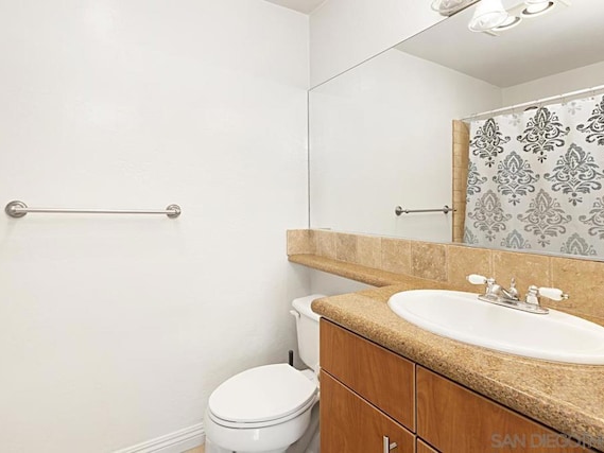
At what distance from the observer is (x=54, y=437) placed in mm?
1310

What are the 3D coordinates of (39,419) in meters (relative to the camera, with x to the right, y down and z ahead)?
(-1.04, 0.77, 1.28)

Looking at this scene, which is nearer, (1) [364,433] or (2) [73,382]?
(1) [364,433]

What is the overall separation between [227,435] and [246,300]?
70 centimetres

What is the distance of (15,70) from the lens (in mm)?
1206

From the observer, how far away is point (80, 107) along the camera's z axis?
4.36ft

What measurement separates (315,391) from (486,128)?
1.18 metres

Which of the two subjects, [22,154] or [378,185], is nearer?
[22,154]

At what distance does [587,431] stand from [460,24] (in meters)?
1.31

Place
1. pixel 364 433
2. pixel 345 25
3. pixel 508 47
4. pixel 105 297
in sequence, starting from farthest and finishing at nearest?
pixel 345 25
pixel 105 297
pixel 508 47
pixel 364 433

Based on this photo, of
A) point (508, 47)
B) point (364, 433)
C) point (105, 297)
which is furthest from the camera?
point (105, 297)

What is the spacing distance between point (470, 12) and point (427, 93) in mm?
301

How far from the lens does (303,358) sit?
65.4 inches

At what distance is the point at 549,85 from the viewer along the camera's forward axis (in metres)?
1.04

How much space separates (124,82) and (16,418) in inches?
55.9

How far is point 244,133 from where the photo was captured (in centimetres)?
173

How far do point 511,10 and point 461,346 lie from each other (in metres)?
1.10

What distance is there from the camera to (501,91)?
1149mm

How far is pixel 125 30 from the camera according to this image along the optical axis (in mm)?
1416

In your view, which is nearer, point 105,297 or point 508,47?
point 508,47

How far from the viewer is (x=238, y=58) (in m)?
1.70

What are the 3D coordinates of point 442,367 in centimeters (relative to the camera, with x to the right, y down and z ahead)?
(28, 28, 68)

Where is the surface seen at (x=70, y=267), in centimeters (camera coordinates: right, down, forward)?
(-95, 17, 133)
